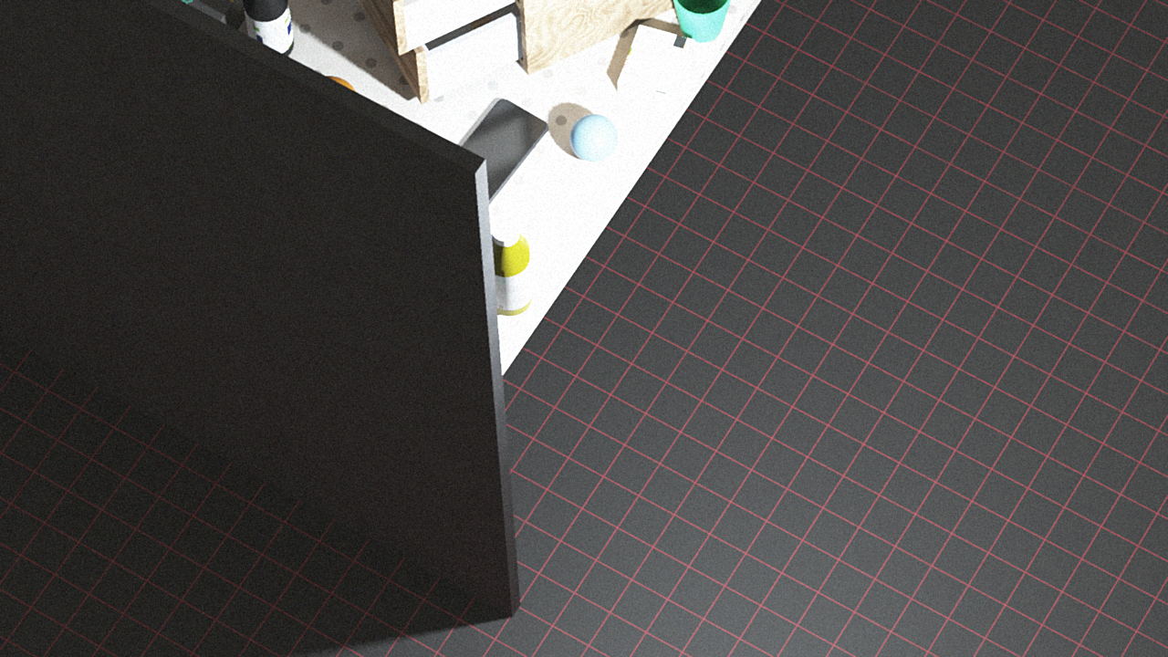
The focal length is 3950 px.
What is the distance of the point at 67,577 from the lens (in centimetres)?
505.4

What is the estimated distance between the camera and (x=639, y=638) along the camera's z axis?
500.1 centimetres

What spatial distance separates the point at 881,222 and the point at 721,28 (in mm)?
696

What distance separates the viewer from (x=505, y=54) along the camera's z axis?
15.159ft

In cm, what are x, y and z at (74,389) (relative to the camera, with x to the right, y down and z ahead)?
(-66.8, 8.0, 518.0)

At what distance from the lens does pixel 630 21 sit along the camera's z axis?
4.66m

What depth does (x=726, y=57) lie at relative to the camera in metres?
5.40

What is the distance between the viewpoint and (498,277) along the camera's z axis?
14.502 feet

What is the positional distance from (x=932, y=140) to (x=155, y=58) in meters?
1.44

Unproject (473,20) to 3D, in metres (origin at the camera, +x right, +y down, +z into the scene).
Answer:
(-0.127, -0.352, 4.522)

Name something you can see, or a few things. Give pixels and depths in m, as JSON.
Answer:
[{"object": "box", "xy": [656, 67], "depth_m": 4.617}]

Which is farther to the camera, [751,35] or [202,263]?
[751,35]

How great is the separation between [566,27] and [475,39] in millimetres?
112

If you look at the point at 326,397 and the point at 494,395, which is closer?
the point at 494,395

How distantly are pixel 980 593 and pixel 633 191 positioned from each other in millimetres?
737

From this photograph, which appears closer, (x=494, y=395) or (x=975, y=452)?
(x=494, y=395)

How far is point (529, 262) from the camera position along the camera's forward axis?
174.18 inches

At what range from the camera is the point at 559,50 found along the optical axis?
463.5 cm
